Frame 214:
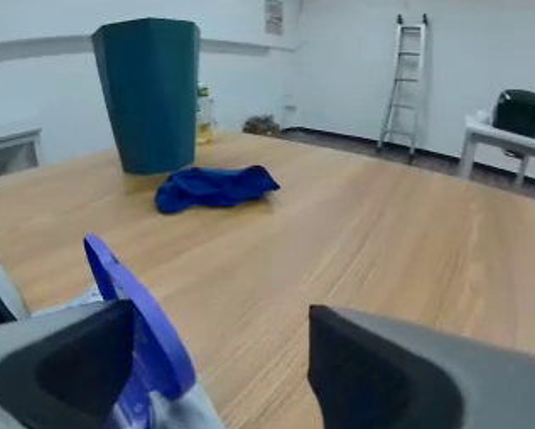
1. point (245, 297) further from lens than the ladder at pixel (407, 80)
no
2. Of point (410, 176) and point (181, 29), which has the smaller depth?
point (181, 29)
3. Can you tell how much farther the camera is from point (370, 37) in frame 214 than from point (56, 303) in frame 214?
approximately 2.924 m
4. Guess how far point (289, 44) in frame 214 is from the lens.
approximately 3.612 m
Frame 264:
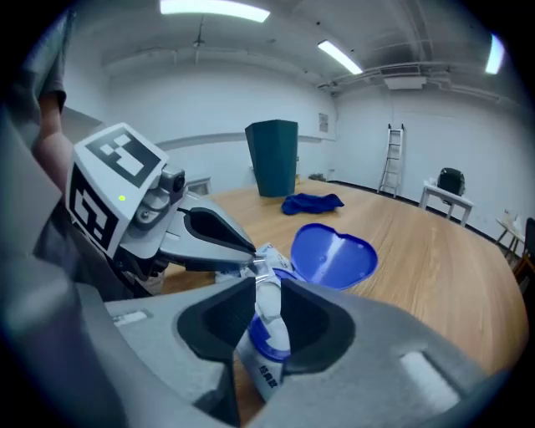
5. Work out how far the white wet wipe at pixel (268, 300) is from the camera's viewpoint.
approximately 0.113 m
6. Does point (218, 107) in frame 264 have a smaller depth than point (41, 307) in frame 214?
no
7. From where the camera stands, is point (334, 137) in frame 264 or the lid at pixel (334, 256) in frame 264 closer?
the lid at pixel (334, 256) in frame 264
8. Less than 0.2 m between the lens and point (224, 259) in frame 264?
yes
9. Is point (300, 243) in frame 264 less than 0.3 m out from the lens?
yes
